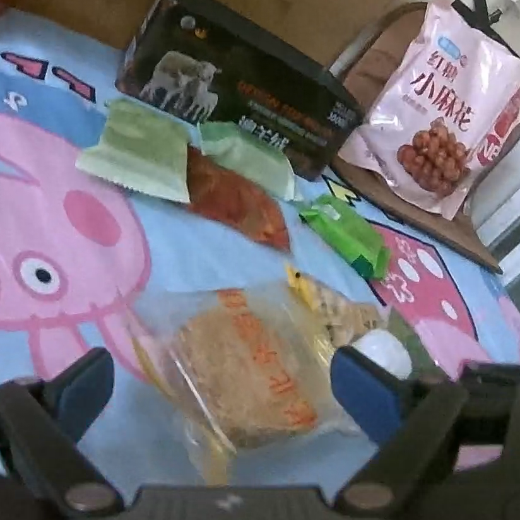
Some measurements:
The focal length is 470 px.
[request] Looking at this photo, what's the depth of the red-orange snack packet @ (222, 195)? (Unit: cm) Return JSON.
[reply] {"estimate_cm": 29}
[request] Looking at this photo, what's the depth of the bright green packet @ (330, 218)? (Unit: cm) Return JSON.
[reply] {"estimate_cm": 35}
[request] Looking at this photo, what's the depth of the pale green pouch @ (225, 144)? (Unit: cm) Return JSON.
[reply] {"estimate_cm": 33}
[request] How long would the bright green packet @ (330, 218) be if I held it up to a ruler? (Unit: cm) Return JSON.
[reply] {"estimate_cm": 8}
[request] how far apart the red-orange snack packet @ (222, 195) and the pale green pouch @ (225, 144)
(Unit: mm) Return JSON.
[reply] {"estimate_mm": 56}
